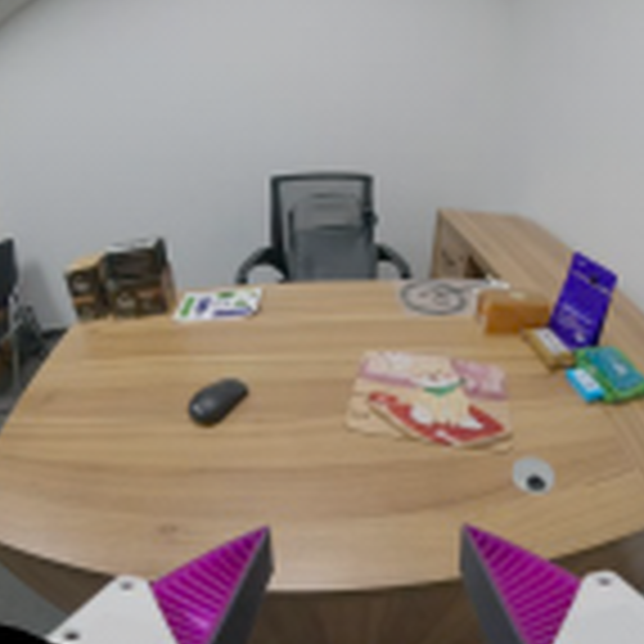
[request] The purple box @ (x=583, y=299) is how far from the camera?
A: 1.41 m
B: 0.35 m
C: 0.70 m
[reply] C
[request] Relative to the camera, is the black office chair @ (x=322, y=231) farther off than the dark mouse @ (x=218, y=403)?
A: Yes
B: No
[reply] A
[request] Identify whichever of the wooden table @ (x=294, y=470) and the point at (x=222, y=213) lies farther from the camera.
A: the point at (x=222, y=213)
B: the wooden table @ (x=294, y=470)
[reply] A
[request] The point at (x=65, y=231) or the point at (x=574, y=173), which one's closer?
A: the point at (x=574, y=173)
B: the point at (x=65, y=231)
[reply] A
